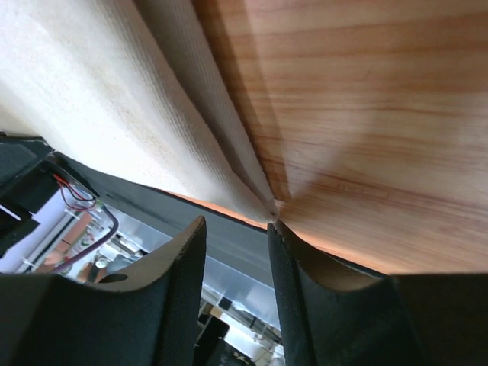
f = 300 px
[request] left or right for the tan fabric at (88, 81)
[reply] left
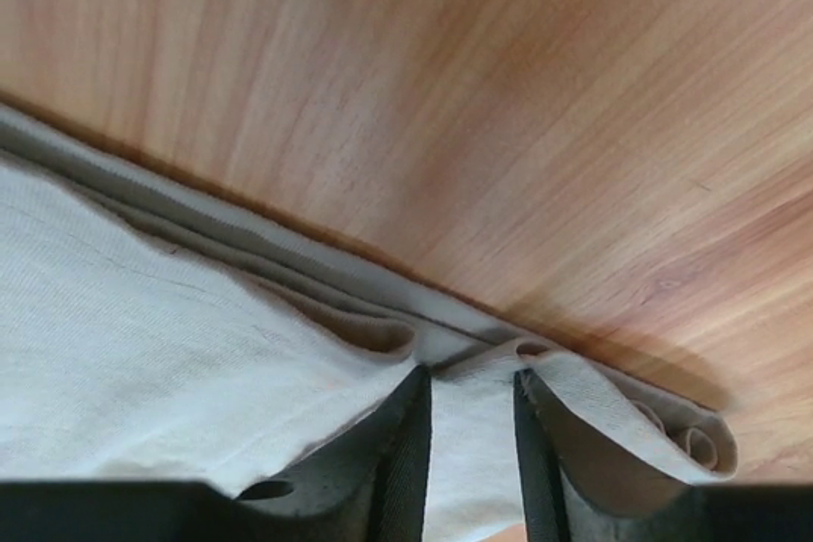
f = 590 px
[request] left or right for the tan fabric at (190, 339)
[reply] left
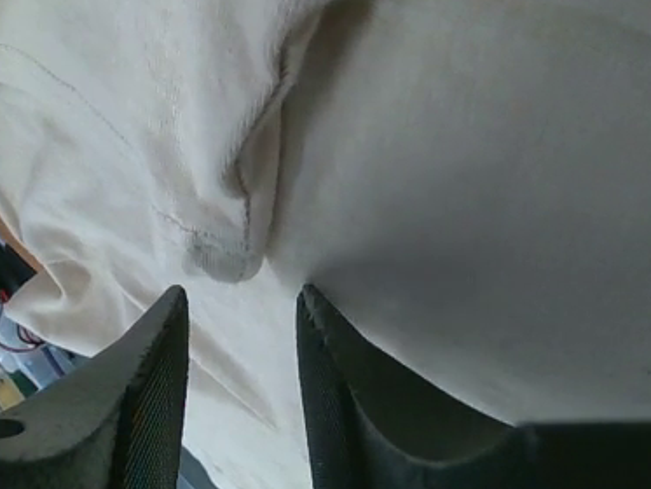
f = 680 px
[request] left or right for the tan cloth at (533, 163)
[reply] right
